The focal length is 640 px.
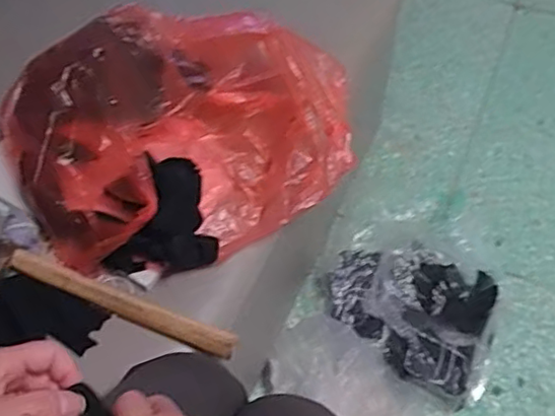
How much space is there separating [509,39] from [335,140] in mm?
849

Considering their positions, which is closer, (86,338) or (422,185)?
(86,338)

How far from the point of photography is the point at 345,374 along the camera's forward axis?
2.978ft

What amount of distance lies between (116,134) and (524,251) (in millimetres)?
760

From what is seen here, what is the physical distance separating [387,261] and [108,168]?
49.1cm

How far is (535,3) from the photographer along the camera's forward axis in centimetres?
145.9

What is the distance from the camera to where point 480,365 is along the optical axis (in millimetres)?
959

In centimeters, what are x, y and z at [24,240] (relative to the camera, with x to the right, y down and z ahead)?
(-28.1, 3.7, 70.7)

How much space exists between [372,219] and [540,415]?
387 mm

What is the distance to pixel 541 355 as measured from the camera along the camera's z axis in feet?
3.36

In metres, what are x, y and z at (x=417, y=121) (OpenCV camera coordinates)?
(0.279, -0.173, 1.279)

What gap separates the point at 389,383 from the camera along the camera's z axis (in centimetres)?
94.3

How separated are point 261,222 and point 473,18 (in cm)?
94.4

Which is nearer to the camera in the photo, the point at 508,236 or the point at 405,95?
the point at 508,236

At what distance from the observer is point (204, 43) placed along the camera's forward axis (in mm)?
808

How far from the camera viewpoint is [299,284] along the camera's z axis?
1070mm

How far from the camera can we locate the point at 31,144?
0.70 metres

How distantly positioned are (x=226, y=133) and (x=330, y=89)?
0.469 ft

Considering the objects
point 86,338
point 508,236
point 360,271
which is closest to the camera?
point 86,338

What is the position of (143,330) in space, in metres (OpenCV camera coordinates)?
(-0.141, 0.129, 0.671)

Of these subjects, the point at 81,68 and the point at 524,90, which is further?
the point at 524,90

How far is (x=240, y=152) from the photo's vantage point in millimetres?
791

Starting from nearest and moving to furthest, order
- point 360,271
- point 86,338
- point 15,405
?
point 15,405
point 86,338
point 360,271
